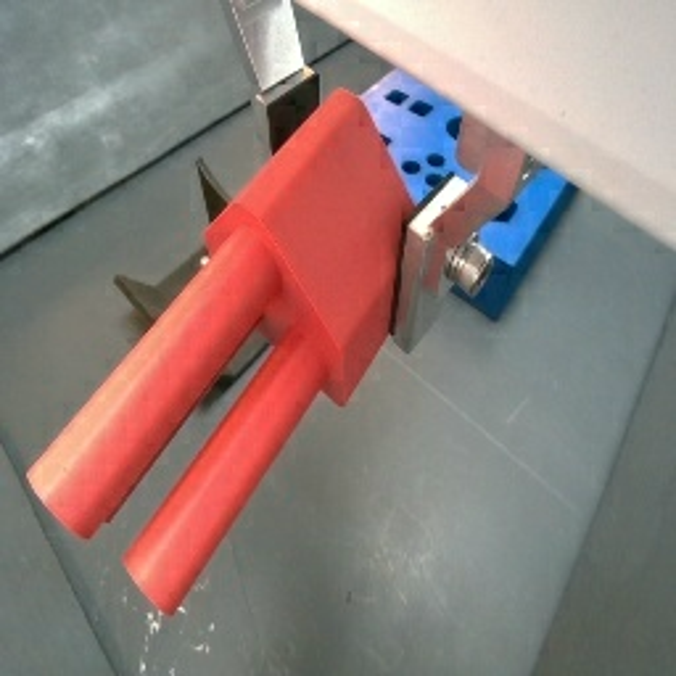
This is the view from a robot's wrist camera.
Q1. Determine whether the point at x=212, y=297 is positioned at a distance of less than 19 centimetres from the camera.
A1. yep

Q2. how far the point at x=62, y=175 from the point at x=447, y=262
(in centimetres) No need to be exact.
A2. Straight-line distance, the point at x=62, y=175 to the point at x=447, y=262: 49 centimetres.

Q3. Please determine whether the point at x=584, y=584 is closer to the camera than the point at x=590, y=455.
A3. yep

Q4. Which is at less depth: the point at x=114, y=310 or the point at x=447, y=262?
A4. Of the point at x=114, y=310 and the point at x=447, y=262, the lower depth value goes to the point at x=447, y=262.

Q5. What is the distance between the camera and the point at x=323, y=249? (in centimetres) No need to be exact.
A5. The image puts the point at x=323, y=249 at a depth of 11 centimetres.

Q6. If I'm looking through this camera, how far away is the point at x=62, y=175? (in centimetres) No need to be exact.
A6. The depth at the point at x=62, y=175 is 45 centimetres.

Q7. Any idea how far the point at x=590, y=455 is from the point at x=323, y=249? (in centimetres) No need to be exact.
A7. The straight-line distance between the point at x=590, y=455 and the point at x=323, y=249 is 28 centimetres.

